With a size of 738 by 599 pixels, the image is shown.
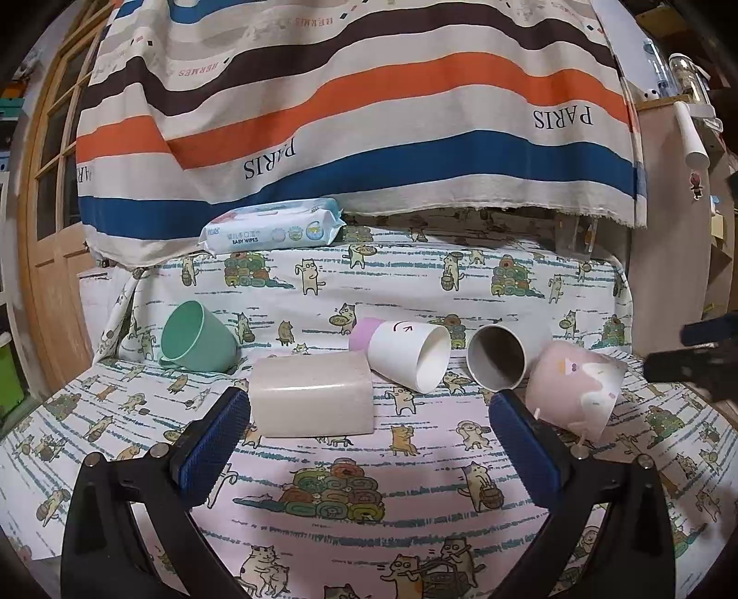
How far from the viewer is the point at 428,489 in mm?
180

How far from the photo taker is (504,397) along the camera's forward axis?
94 millimetres

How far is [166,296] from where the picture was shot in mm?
383

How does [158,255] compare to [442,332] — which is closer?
[442,332]

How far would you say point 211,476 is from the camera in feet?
0.227

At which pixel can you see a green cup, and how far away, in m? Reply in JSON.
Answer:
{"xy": [199, 339], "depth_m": 0.306}

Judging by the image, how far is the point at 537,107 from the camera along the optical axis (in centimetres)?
32.6

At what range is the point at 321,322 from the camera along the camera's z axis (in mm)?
403

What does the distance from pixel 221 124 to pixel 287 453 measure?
470 millimetres

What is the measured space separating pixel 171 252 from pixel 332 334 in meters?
0.298

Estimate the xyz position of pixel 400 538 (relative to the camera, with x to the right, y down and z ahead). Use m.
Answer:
(0.021, 0.150, 0.138)

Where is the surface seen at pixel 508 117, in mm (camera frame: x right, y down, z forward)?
(202, -272, 301)

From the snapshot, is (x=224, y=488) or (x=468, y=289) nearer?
(x=224, y=488)

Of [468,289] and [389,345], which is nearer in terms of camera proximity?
[389,345]

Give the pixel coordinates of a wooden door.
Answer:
(46, 208)

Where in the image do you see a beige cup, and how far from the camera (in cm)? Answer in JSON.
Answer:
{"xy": [312, 396], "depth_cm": 21.9}

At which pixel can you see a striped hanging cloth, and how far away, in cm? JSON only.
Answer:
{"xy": [369, 115], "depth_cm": 35.8}

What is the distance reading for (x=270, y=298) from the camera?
38.9cm

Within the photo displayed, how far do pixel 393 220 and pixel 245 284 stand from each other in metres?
0.294

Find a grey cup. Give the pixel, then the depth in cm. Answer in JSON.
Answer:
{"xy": [501, 360], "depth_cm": 34.2}

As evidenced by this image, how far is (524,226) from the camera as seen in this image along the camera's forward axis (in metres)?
0.522

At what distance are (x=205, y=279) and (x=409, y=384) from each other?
1.076 feet
